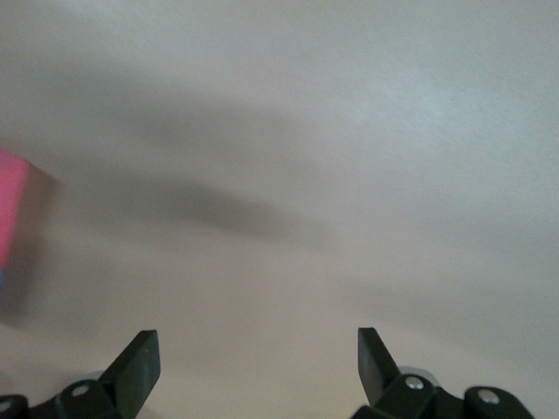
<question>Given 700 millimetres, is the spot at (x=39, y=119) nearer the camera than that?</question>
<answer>Yes</answer>
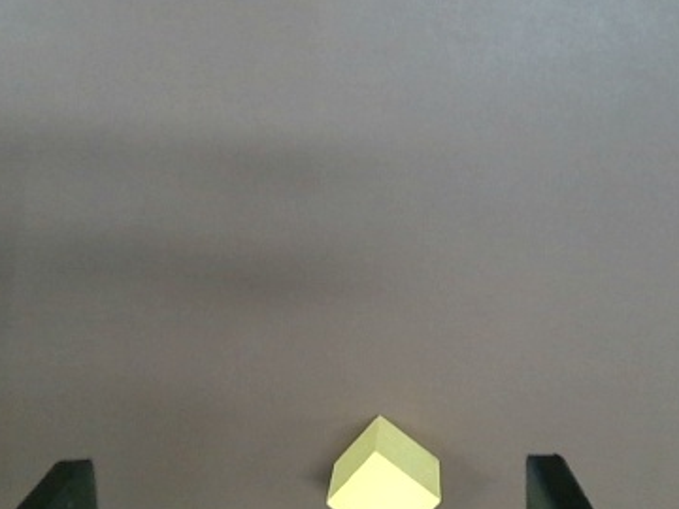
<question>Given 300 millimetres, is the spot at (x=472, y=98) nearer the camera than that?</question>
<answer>No</answer>
